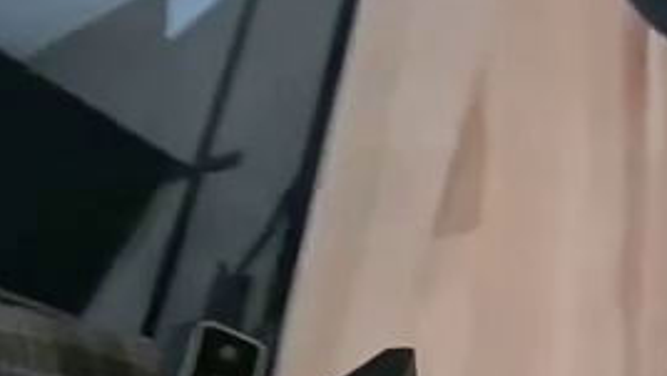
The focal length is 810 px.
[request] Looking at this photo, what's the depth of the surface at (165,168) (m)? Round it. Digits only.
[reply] 2.6
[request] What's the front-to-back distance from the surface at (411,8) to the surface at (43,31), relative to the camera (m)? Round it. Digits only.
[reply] 3.0
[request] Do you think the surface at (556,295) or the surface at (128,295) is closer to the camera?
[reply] surface at (556,295)
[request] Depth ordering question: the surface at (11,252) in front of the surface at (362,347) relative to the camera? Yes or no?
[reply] no
